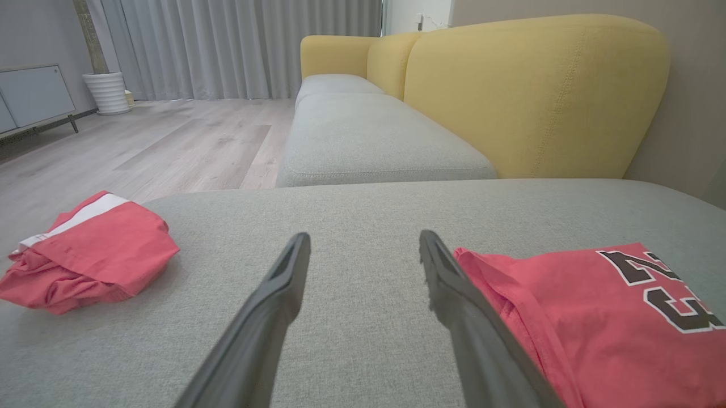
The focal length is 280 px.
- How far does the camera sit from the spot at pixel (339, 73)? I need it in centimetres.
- 268.5 cm.
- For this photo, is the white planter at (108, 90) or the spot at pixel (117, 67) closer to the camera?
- The white planter at (108, 90).
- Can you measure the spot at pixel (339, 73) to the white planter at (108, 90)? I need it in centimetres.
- 223.0 cm.
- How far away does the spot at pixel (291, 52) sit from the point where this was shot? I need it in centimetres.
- 332.0 cm.
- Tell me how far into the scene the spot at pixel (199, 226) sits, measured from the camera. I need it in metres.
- 0.362 m.
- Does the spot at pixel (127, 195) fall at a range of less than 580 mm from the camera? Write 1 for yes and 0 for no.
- 0
